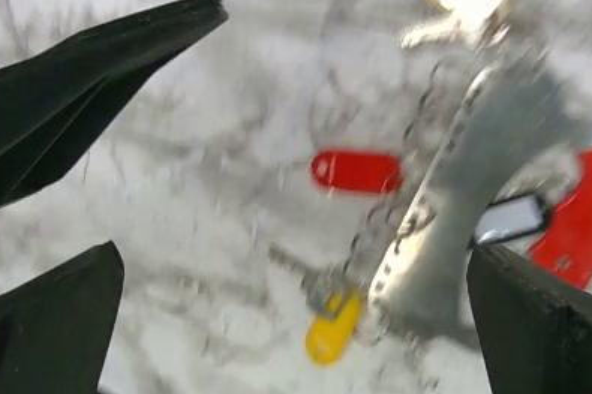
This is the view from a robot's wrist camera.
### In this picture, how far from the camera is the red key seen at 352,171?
Around 30.8 centimetres.

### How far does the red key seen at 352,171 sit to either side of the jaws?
Roughly 2.6 centimetres to the right.

